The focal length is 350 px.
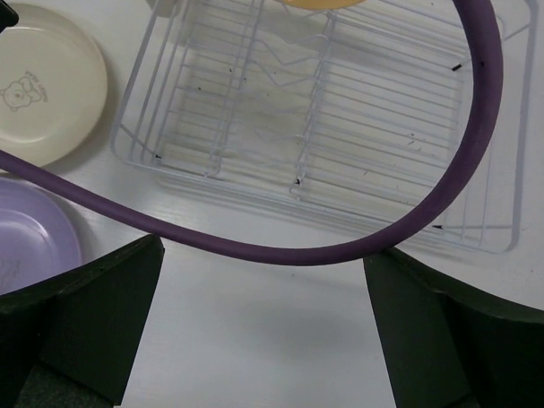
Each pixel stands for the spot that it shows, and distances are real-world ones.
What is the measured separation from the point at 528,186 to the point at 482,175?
7.3 cm

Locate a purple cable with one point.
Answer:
(294, 250)

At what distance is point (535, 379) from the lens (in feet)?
0.171

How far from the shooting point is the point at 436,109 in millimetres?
481

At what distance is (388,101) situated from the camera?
47.1 centimetres

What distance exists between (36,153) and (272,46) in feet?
1.023

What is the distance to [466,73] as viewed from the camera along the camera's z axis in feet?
1.628

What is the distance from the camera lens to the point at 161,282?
0.398m

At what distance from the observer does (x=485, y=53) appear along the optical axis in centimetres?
8.8

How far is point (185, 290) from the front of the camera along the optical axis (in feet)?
1.315

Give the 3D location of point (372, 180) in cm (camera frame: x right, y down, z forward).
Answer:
(13.0, -3.0, 45.3)

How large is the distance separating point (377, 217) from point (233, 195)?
0.604 feet

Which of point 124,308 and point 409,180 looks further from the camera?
point 409,180

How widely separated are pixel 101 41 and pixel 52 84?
0.257ft

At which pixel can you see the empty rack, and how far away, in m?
(338, 94), 0.460 m

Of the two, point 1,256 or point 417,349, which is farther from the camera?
point 1,256

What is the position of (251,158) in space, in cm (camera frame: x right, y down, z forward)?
(-2.5, -5.6, 43.4)

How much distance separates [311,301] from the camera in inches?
16.53

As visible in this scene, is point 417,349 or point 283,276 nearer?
point 417,349
